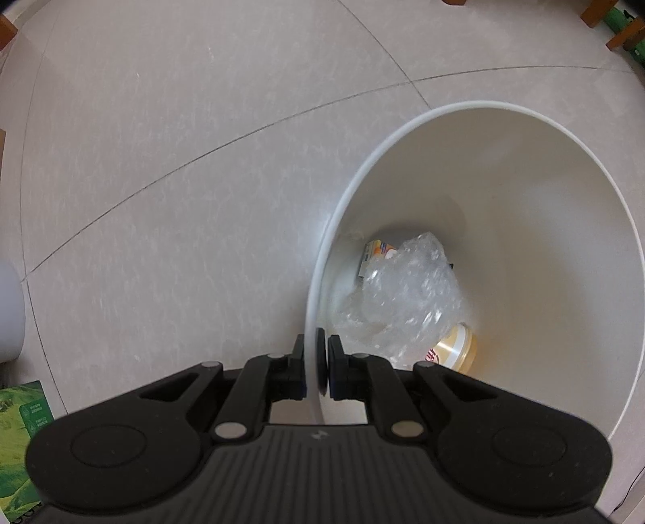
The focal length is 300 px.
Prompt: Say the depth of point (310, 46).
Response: 42.0 centimetres

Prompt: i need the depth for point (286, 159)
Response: 39.8 centimetres

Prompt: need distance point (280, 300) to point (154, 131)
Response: 33.8 centimetres

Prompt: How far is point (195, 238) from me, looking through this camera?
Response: 38.3 centimetres

